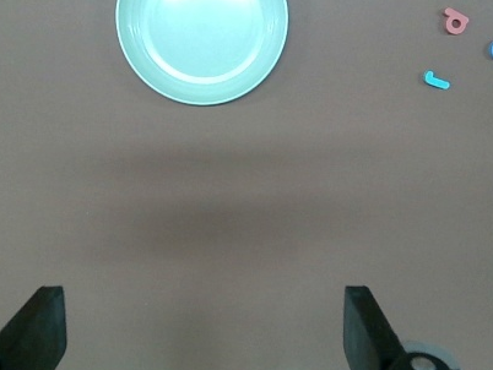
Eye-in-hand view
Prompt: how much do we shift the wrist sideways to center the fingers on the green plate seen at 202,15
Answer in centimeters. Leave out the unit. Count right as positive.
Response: -2.9

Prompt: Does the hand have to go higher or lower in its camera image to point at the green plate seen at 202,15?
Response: up

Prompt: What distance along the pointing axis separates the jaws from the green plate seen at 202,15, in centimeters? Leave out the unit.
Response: 41.2

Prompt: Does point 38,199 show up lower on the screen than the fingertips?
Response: no

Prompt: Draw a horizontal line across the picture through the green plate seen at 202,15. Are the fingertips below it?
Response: yes

